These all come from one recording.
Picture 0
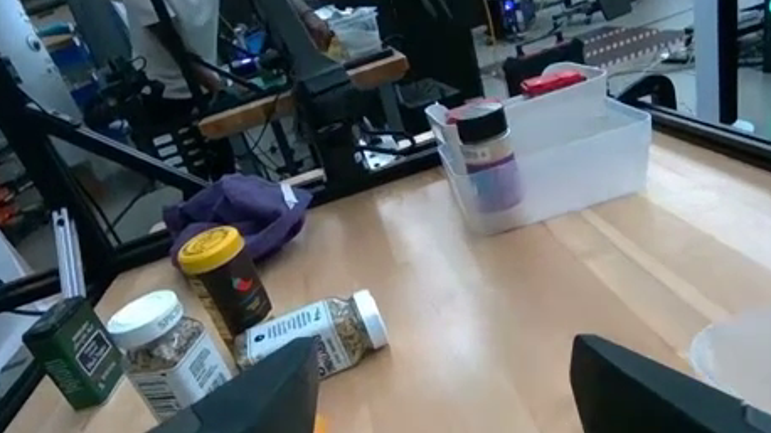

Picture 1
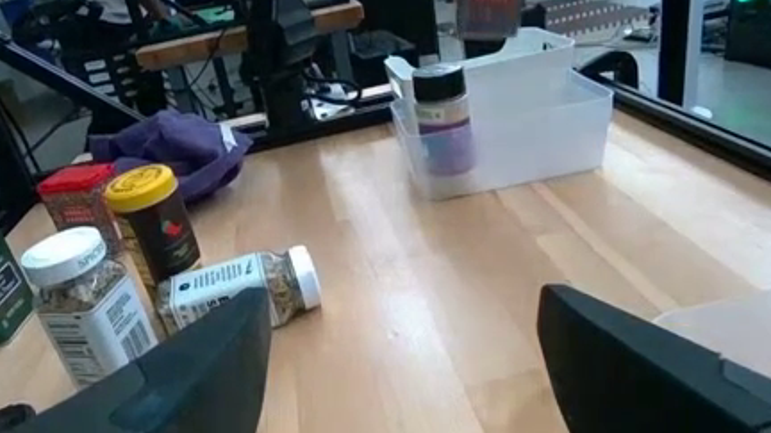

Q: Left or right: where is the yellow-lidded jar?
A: left
